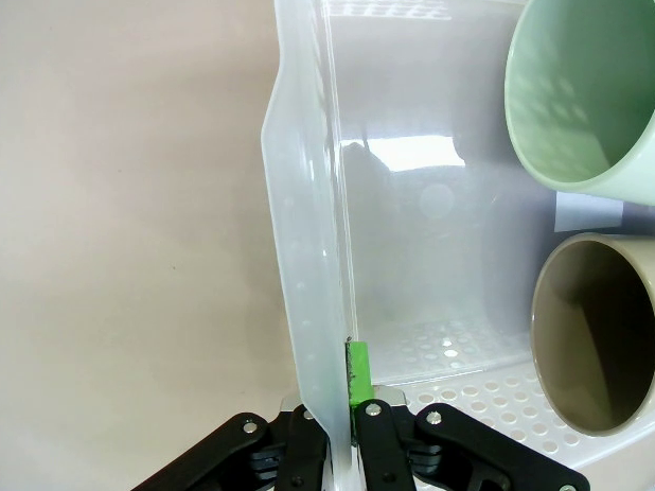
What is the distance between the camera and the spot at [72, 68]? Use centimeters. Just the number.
13.6
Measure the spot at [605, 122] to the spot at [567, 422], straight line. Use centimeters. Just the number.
14.9
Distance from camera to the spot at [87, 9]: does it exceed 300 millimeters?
no
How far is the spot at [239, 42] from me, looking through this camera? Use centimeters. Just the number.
14.2
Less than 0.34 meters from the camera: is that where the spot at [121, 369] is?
yes
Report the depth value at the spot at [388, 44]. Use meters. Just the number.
0.152
